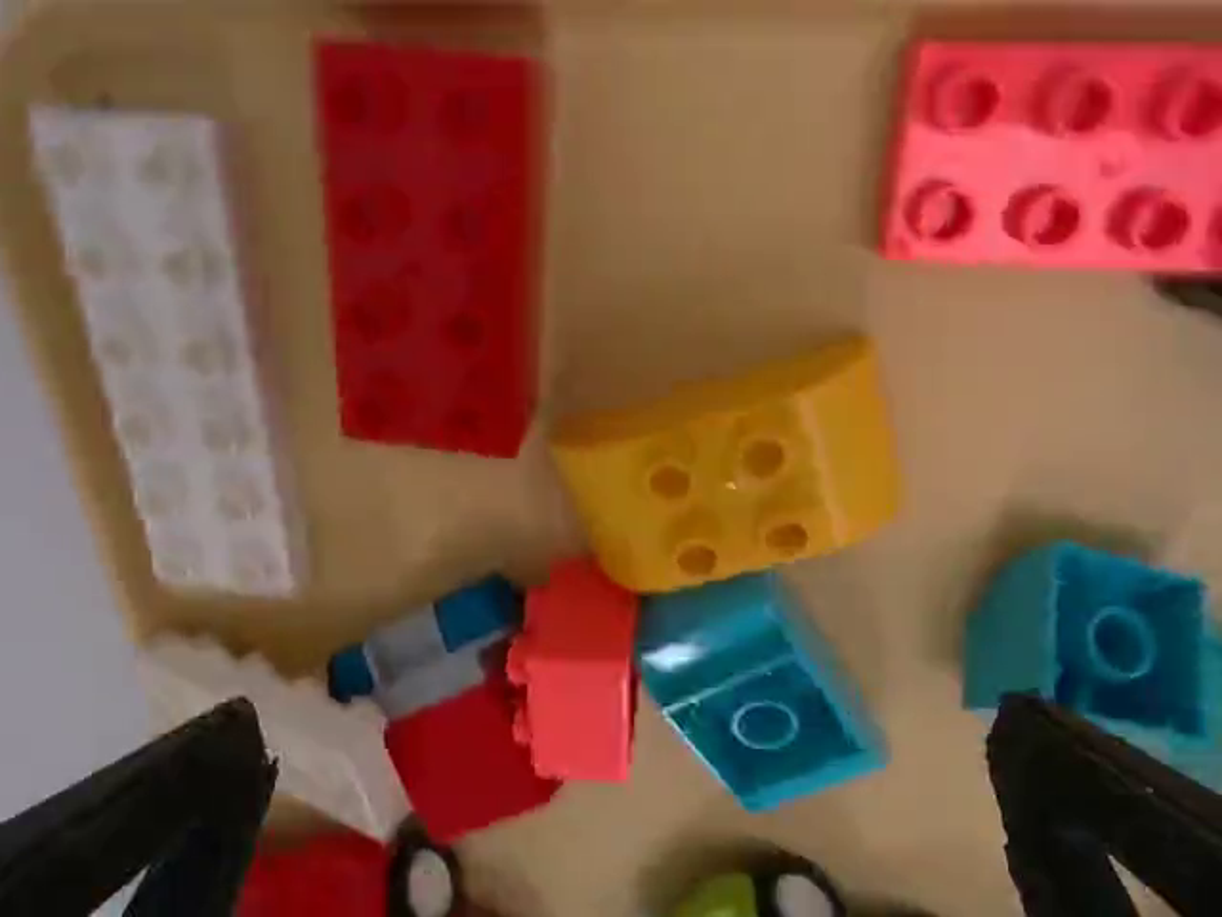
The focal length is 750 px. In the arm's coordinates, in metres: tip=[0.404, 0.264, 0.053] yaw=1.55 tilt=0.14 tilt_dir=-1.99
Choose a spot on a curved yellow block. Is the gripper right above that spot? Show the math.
Curved yellow block: pixel (745, 469)
Spot straight below the gripper: (664, 544)
Offset right in the picture ≈ 0.015 m
Offset up in the picture ≈ 0.016 m
Picture right, in the arm's axes = (cos(yaw), sin(yaw)) = (cos(1.55), sin(1.55)) = (0.021, 1.000)
Picture up, in the arm's axes = (-sin(yaw), cos(yaw)) = (-1.000, 0.021)
Move = offset right × picture right + offset up × picture up = 0.015 × (0.021, 1.000) + 0.016 × (-1.000, 0.021) = (-0.016, 0.015) m
Target = tip + move = (0.404, 0.264) + (-0.016, 0.015) = (0.388, 0.279) m
Distance to move = √((-0.016)² + 0.015²) = 0.022 m
Lined up (within 0.02 m)? 0.022 ≥ 0.02, so no
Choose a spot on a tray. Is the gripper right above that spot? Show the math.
Tray: pixel (707, 155)
Spot straight below the gripper: (664, 544)
Offset right in the picture ≈ 0.006 m
Offset up in the picture ≈ 0.068 m
Picture right, in the arm's axes = (cos(yaw), sin(yaw)) = (cos(1.55), sin(1.55)) = (0.021, 1.000)
Picture up, in the arm's axes = (-sin(yaw), cos(yaw)) = (-1.000, 0.021)
Move = offset right × picture right + offset up × picture up = 0.006 × (0.021, 1.000) + 0.068 × (-1.000, 0.021) = (-0.068, 0.007) m
Target = tip + move = (0.404, 0.264) + (-0.068, 0.007) = (0.336, 0.271) m
Distance to move = √((-0.068)² + 0.007²) = 0.068 m
Lined up (within 0.02 m)? 0.068 ≥ 0.02, so no
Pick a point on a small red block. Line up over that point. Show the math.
Small red block: pixel (577, 690)
Spot straight below the gripper: (664, 544)
Offset right in the picture ≈ -0.015 m
Offset up in the picture ≈ -0.027 m
Picture right, in the arm's axes = (cos(yaw), sin(yaw)) = (cos(1.55), sin(1.55)) = (0.021, 1.000)
Picture up, in the arm's axes = (-sin(yaw), cos(yaw)) = (-1.000, 0.021)
Move = offset right × picture right + offset up × picture up = -0.015 × (0.021, 1.000) + (-0.027) × (-1.000, 0.021) = (0.027, -0.016) m
Target = tip + move = (0.404, 0.264) + (0.027, -0.016) = (0.431, 0.248) m
Distance to move = √(0.027² + (-0.016)²) = 0.031 m
Lined up already (within 0.02 m)? 0.031 ≥ 0.02, so no
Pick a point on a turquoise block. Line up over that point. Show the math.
Turquoise block: pixel (736, 619)
Spot straight below the gripper: (664, 544)
Offset right in the picture ≈ 0.014 m
Offset up in the picture ≈ -0.016 m
Picture right, in the arm's axes = (cos(yaw), sin(yaw)) = (cos(1.55), sin(1.55)) = (0.021, 1.000)
Picture up, in the arm's axes = (-sin(yaw), cos(yaw)) = (-1.000, 0.021)
Move = offset right × picture right + offset up × picture up = 0.014 × (0.021, 1.000) + (-0.016) × (-1.000, 0.021) = (0.016, 0.014) m
Target = tip + move = (0.404, 0.264) + (0.016, 0.014) = (0.420, 0.278) m
Distance to move = √(0.016² + 0.014²) = 0.021 m
Lined up already (within 0.02 m)? 0.021 ≥ 0.02, so no
